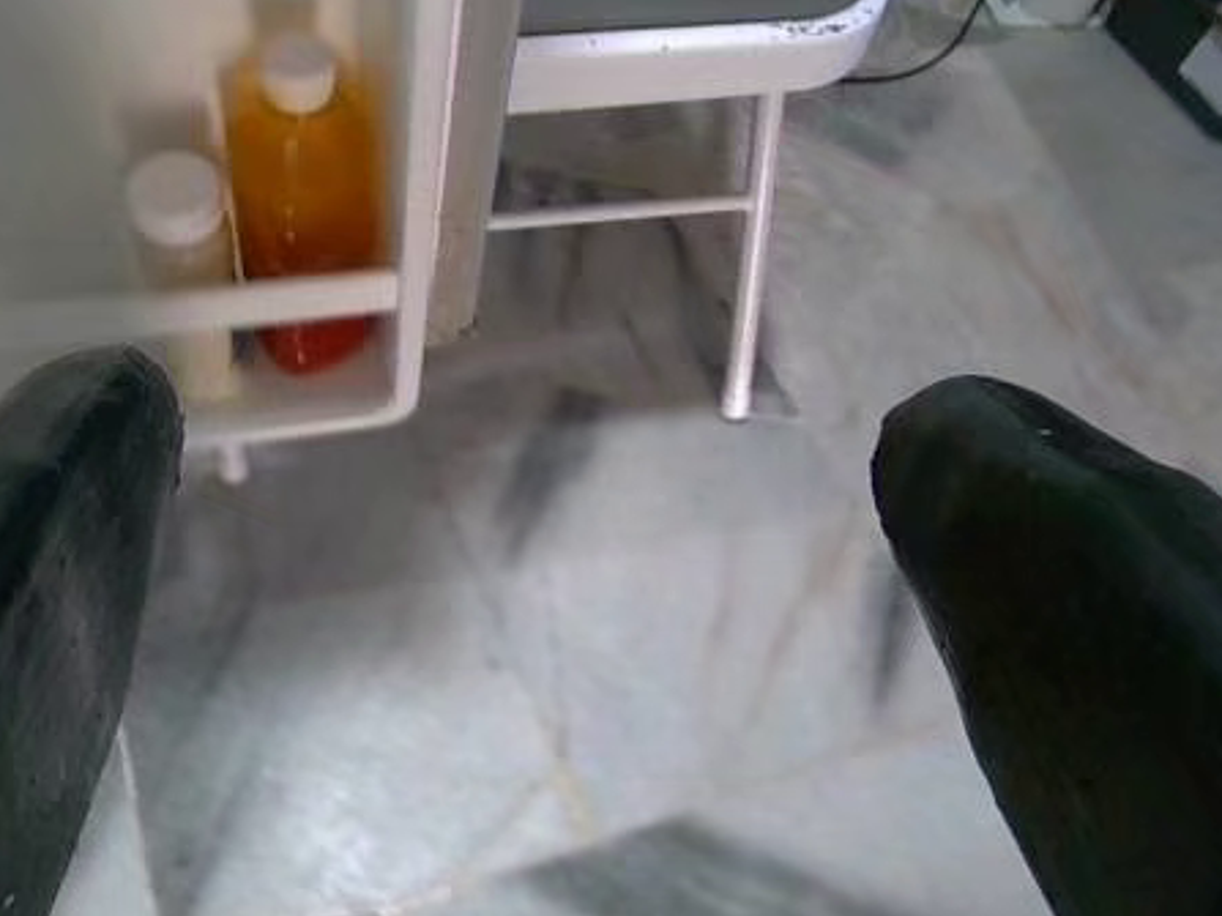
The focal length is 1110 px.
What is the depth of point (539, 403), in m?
0.927
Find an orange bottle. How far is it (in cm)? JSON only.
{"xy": [302, 157], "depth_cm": 44.7}
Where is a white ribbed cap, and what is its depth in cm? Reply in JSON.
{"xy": [296, 64], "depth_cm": 42.3}
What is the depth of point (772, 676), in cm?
83.2
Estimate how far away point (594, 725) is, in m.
0.804
